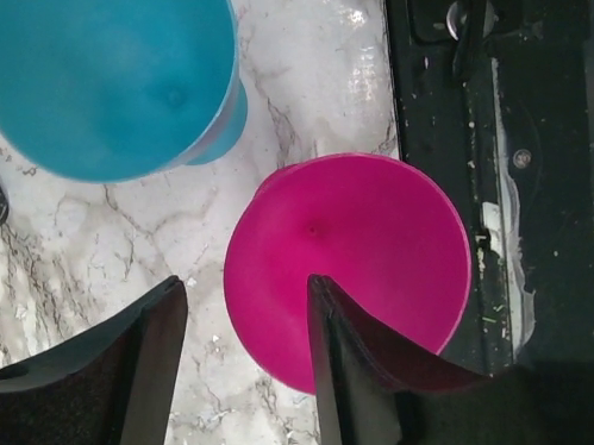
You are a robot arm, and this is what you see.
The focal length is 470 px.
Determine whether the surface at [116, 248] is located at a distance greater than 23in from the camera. No
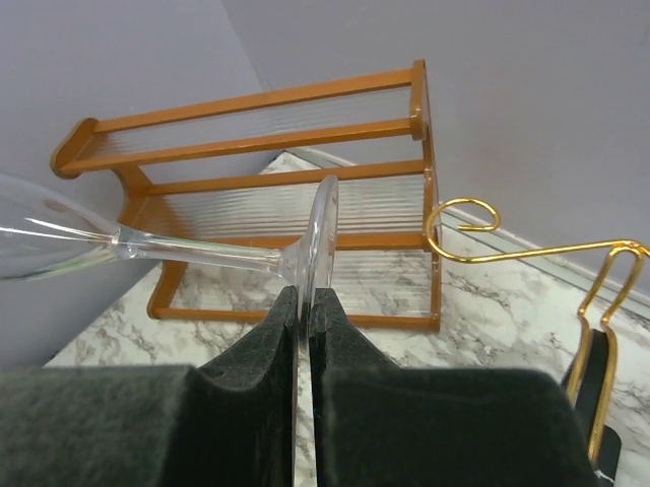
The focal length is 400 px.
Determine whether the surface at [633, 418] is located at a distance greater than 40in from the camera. No
